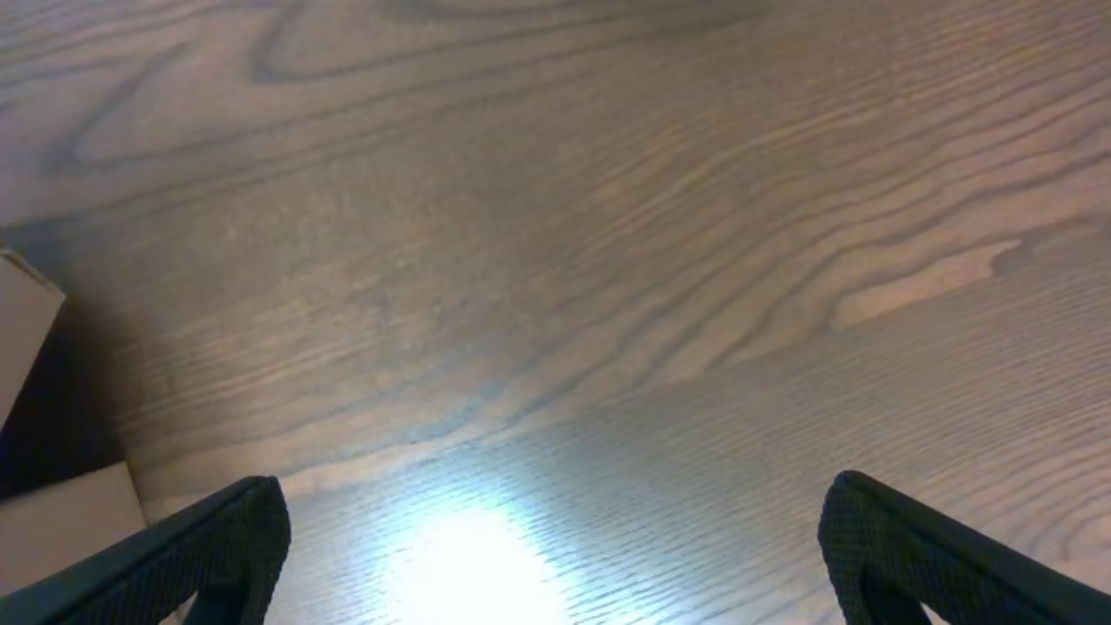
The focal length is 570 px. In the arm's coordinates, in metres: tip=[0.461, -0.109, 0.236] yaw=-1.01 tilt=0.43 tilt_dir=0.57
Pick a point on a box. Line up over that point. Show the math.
Box: at (32, 297)
Going straight down, the gripper lands at: (553, 369)
Error right in the image ≈ -0.297 m
Error up in the image ≈ 0.040 m
Image right, in the arm's axes = (cos(yaw), sin(yaw)) = (cos(-1.01), sin(-1.01)) = (0.532, -0.847)
Image up, in the arm's axes = (-sin(yaw), cos(yaw)) = (0.847, 0.532)
Move = error right × image right + error up × image up = -0.297 × (0.532, -0.847) + 0.040 × (0.847, 0.532) = (-0.124, 0.273) m
Target = tip + move = (0.461, -0.109) + (-0.124, 0.273) = (0.337, 0.164) m
Distance to move = √((-0.124)² + 0.273²) = 0.300 m
Lined up before the move (within 0.02 m)? 0.300 ≥ 0.02, so no
